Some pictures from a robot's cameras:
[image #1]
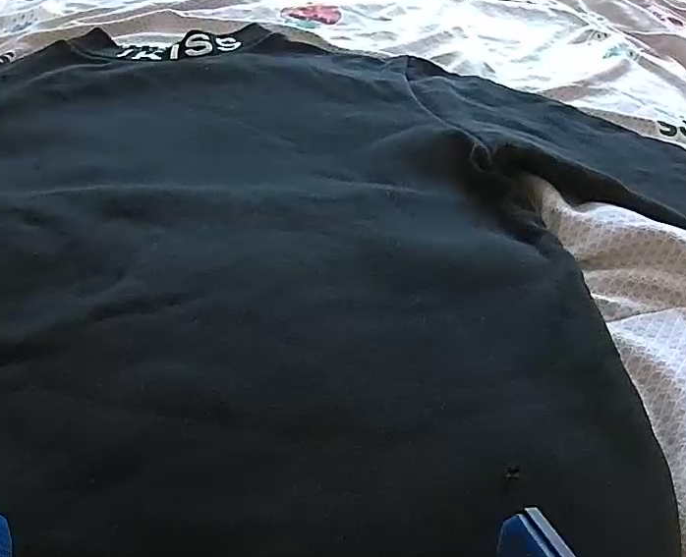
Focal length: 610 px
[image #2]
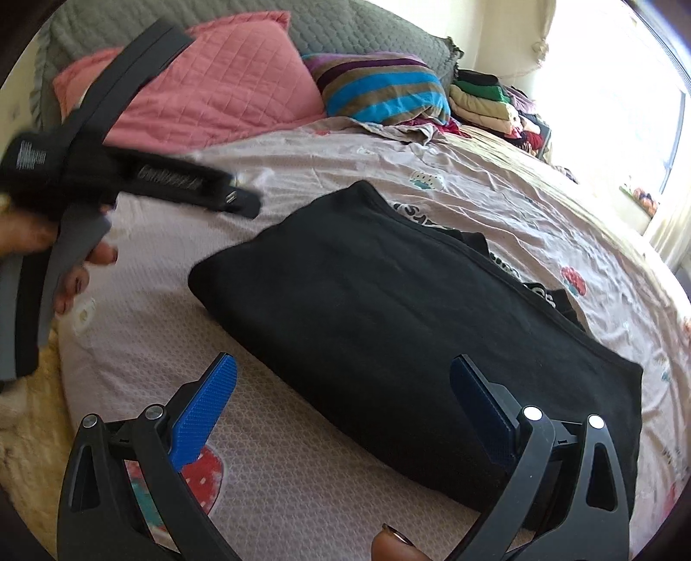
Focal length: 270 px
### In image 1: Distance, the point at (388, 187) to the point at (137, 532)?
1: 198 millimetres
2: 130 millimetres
1

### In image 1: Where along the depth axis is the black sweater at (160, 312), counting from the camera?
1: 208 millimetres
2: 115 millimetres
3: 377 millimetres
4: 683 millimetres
1

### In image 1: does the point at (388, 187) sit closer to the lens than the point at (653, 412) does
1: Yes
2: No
2

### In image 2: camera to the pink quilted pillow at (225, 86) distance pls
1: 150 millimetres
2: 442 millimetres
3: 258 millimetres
2

